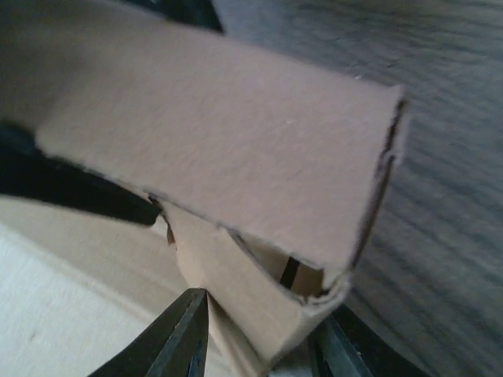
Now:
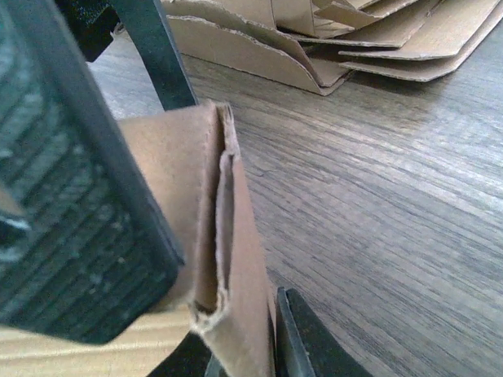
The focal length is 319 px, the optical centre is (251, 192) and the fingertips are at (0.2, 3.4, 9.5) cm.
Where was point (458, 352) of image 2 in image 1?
out of view
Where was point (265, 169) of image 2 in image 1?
[394, 59]
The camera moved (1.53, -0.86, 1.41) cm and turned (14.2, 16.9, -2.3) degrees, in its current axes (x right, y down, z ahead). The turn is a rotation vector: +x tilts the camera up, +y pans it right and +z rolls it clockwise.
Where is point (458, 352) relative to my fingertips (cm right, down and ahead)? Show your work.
Match in image 1: out of view, so can't triangulate
Estimated depth ≈ 11.0 cm
Right of the camera = (x - centre x) * depth / focal length = (458 - 251) * 11.0 / 319 = 7.1 cm
Down from the camera = (y - centre y) * depth / focal length = (352 - 192) * 11.0 / 319 = 5.5 cm
Offset = (right, down, depth) - fingertips = (7.1, 5.5, 11.0) - (0.2, 3.4, 9.5) = (6.9, 2.1, 1.5) cm
Between the fingers? no
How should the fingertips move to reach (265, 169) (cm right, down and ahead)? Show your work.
Match in image 1: (394, 59)
Lens distortion: small
Corrected for the turn = (394, 59) rotated by (-14.2, -16.9, 2.3) degrees = (289, 155)
Disparity in x = 289 - 265 = 24 px
Pixels from centre = 289 - 251 = 38 px
Depth = (focal length * move right - pixels from centre * move ahead) / disparity = (319 * 1.53 - 38 * 1.41) / 24 = (488.07 - 53.58) / 24 = 434.49 / 24 = 18.1 cm
Right of the camera = (x - centre x) * depth / focal length = (265 - 251) * 18.1 / 319 = 0.8 cm
Down from the camera = (y - centre y) * depth / focal length = (169 - 192) * 18.1 / 319 = -1.3 cm
Offset = (right, down, depth) - fingertips = (0.8, -1.3, 18.1) - (0.2, 3.4, 9.5) = (0.6, -4.7, 8.6) cm
Between the fingers? no
